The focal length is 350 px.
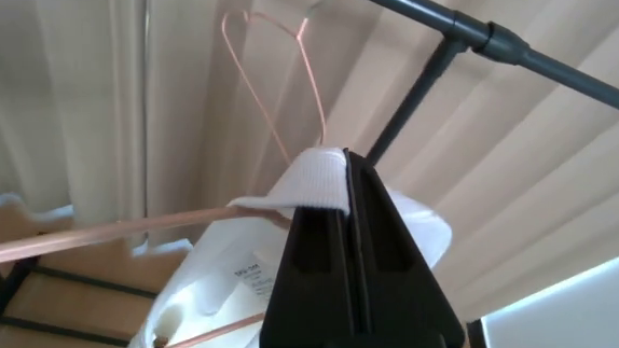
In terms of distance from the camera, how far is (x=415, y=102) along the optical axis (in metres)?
0.422

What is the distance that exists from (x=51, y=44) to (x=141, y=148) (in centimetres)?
28.1

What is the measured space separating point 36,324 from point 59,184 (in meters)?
0.426

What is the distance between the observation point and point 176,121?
2.808 ft

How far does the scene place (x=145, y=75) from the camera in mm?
737

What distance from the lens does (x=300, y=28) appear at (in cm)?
65.6

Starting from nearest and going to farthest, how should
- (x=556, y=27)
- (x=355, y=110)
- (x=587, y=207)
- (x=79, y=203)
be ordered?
(x=556, y=27), (x=355, y=110), (x=587, y=207), (x=79, y=203)

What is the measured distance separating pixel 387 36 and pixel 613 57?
402 mm

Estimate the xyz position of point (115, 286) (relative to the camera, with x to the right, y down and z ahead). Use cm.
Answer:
(-65.4, 38.0, 118.4)

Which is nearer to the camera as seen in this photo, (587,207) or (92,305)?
(587,207)

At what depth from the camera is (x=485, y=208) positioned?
976mm

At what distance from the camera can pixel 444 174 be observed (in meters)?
0.891

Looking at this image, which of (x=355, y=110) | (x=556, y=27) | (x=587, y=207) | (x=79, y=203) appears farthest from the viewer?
(x=79, y=203)

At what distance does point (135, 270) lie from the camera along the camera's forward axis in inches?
49.19

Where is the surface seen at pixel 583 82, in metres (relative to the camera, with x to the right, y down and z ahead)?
(0.295, -0.098, 0.371)

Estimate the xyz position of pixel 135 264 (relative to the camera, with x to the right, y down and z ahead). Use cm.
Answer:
(-62.8, 32.8, 126.6)

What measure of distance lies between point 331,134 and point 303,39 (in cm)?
22.5

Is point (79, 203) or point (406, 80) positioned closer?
point (406, 80)

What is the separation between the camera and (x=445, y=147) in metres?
0.825

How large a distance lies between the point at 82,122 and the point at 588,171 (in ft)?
4.088

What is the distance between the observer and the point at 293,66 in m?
0.740

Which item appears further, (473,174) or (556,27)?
(473,174)

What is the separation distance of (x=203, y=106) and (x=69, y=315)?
0.825 meters
